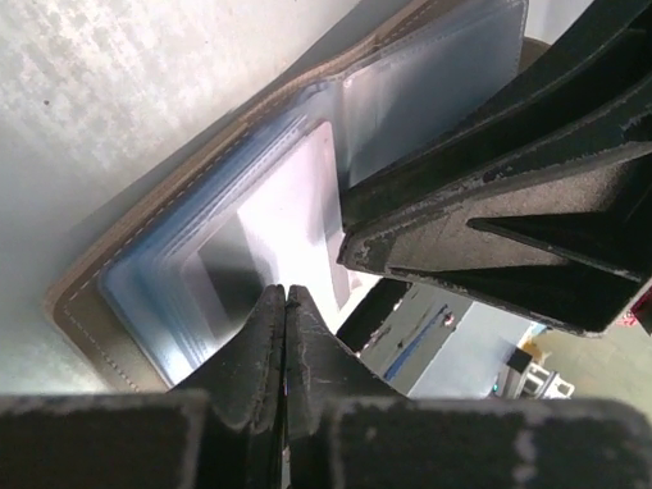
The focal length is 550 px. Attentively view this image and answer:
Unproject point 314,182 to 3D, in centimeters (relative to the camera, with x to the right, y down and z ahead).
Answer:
(-0.3, -1.6, 14.5)

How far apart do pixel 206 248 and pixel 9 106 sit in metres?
0.050

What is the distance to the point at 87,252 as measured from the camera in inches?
4.24

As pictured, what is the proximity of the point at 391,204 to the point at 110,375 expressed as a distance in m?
0.091

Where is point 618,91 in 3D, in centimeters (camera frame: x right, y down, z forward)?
(8.1, -4.3, 15.7)

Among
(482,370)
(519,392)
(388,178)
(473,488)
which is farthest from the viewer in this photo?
(519,392)

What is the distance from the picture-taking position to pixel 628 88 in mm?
142

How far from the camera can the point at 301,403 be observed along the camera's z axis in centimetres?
7.2

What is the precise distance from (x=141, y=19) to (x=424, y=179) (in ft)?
0.314

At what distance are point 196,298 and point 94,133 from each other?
0.147ft

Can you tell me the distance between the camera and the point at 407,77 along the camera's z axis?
16.0cm

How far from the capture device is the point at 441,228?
0.153m

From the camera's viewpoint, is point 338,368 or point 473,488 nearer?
point 473,488

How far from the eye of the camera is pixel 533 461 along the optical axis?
32 mm

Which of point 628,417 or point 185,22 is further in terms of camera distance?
point 185,22

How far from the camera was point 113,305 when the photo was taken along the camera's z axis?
11.4 centimetres

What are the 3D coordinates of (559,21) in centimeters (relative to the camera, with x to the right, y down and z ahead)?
(11.2, -10.8, 27.0)

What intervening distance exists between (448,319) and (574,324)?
17.8 centimetres

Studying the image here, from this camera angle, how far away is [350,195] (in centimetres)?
16.4

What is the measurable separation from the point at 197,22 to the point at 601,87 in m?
0.114

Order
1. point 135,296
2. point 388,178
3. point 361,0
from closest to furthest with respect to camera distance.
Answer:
point 135,296 → point 361,0 → point 388,178

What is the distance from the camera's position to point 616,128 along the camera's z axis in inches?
5.39

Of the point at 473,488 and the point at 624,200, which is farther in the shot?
the point at 624,200
